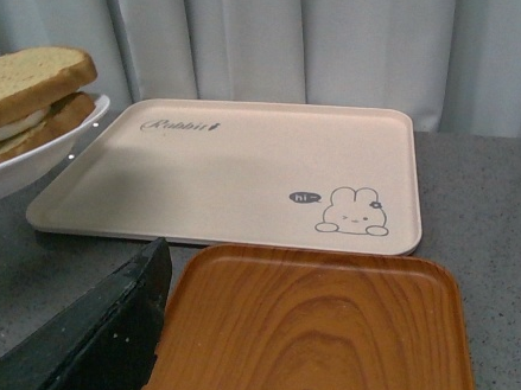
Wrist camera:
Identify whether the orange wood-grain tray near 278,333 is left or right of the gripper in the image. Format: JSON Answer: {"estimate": "left"}
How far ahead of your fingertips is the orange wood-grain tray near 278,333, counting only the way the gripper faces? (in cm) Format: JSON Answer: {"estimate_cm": 15.6}
